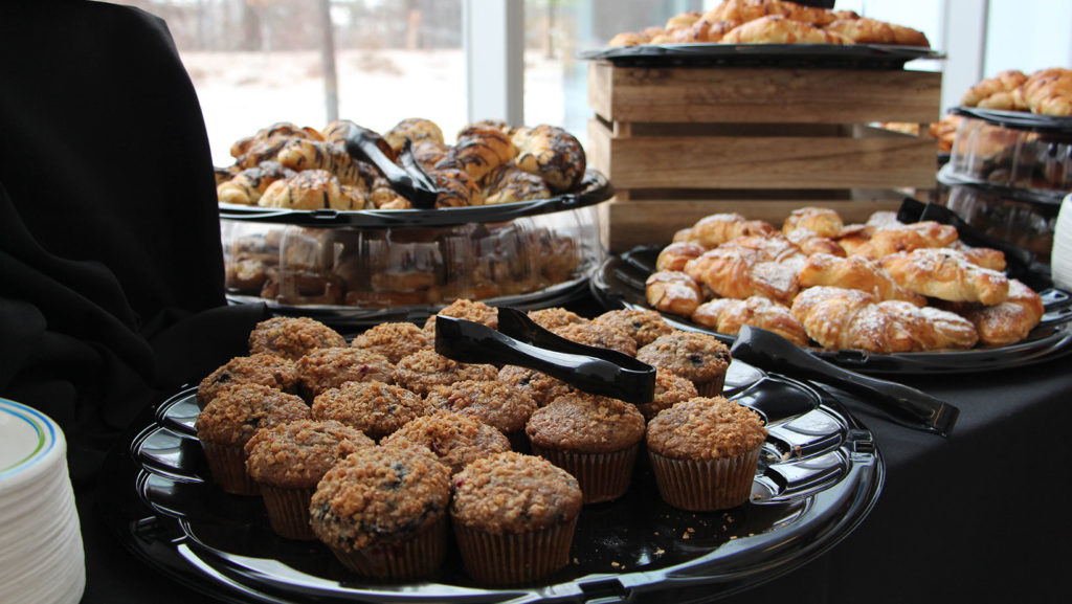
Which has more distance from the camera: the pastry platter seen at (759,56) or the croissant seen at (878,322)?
The pastry platter.
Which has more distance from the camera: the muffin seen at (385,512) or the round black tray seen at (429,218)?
The round black tray.
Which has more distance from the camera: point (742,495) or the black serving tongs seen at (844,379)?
The black serving tongs seen at (844,379).
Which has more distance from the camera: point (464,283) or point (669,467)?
Point (464,283).
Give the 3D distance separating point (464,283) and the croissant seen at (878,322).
About 0.376 m.
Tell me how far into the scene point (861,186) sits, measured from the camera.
About 1.522 m.
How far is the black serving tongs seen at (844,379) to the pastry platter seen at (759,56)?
About 0.496 m.
